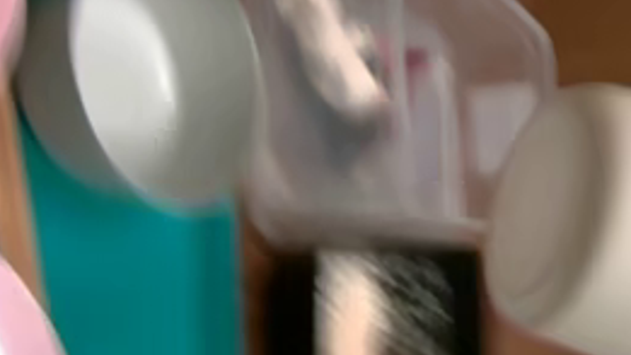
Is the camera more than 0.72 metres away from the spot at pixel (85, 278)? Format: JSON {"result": false}
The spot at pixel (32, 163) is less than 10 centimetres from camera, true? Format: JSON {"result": false}
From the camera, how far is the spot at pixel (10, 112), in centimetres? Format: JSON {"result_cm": 32.9}
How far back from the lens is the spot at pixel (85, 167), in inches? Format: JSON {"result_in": 13.3}
